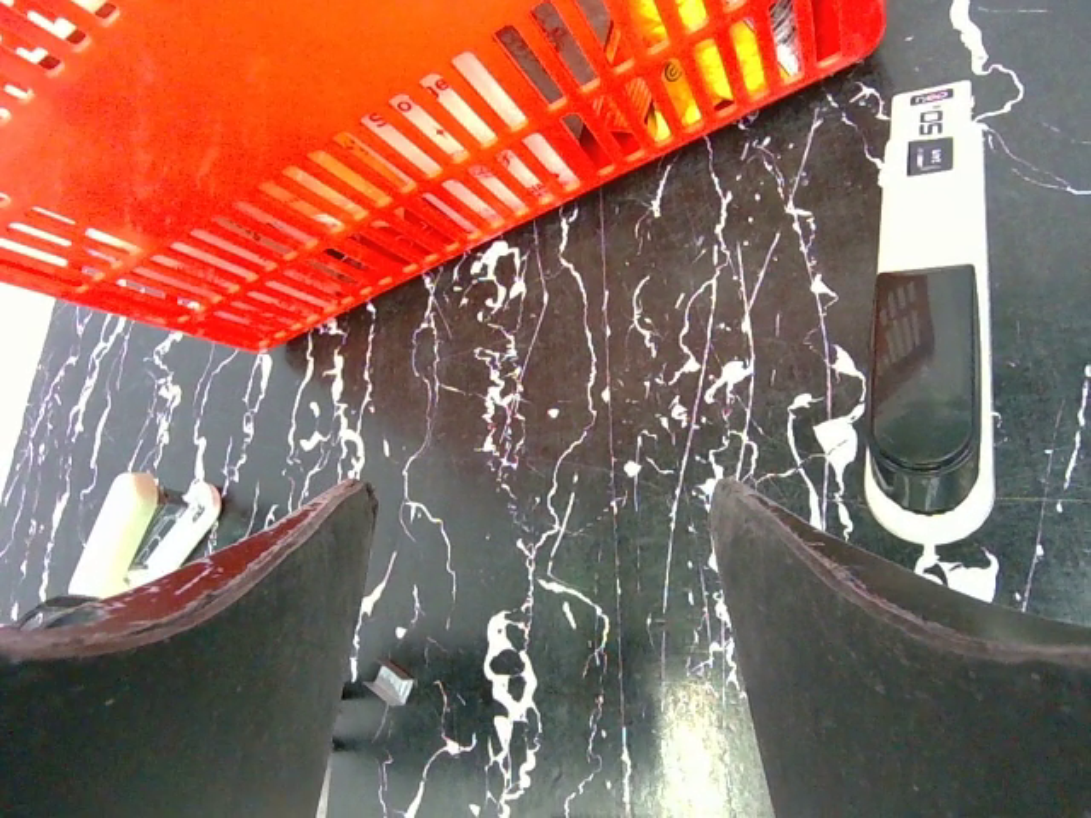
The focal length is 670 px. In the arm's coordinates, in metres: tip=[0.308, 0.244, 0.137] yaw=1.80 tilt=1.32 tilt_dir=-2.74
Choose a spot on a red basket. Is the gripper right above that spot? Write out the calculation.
Red basket: at (341, 154)
Going straight down, the gripper lands at: (730, 576)
Error right in the image ~ -0.103 m
Error up in the image ~ 0.163 m
Image right, in the arm's axes = (cos(yaw), sin(yaw)) = (cos(1.80), sin(1.80)) = (-0.227, 0.974)
Image up, in the arm's axes = (-sin(yaw), cos(yaw)) = (-0.974, -0.227)
Move = error right * image right + error up * image up = -0.103 * (-0.227, 0.974) + 0.163 * (-0.974, -0.227) = (-0.135, -0.137) m
New position = tip + move = (0.308, 0.244) + (-0.135, -0.137) = (0.173, 0.107) m
Length of the move = sqrt((-0.135)**2 + (-0.137)**2) = 0.192 m
Lined up (within 0.02 m)? 0.192 >= 0.02, so no
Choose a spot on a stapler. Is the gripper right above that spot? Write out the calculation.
Stapler: at (928, 290)
Going straight down, the gripper lands at: (730, 576)
Error right in the image ~ 0.084 m
Error up in the image ~ 0.065 m
Image right, in the arm's axes = (cos(yaw), sin(yaw)) = (cos(1.80), sin(1.80)) = (-0.227, 0.974)
Image up, in the arm's axes = (-sin(yaw), cos(yaw)) = (-0.974, -0.227)
Move = error right * image right + error up * image up = 0.084 * (-0.227, 0.974) + 0.065 * (-0.974, -0.227) = (-0.082, 0.067) m
New position = tip + move = (0.308, 0.244) + (-0.082, 0.067) = (0.226, 0.311) m
Length of the move = sqrt((-0.082)**2 + 0.067**2) = 0.106 m
Lined up (within 0.02 m)? 0.106 >= 0.02, so no
